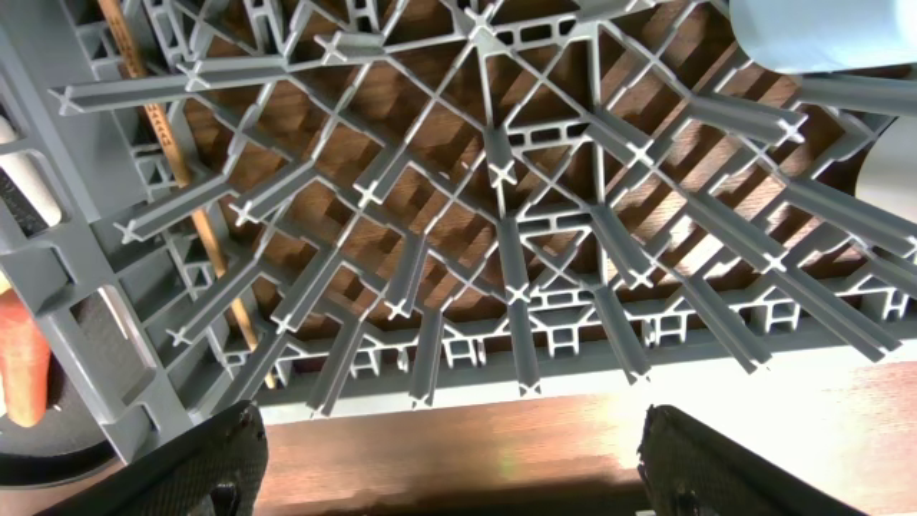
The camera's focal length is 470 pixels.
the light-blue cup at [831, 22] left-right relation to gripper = right
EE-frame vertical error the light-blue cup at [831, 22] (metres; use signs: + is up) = 0.08
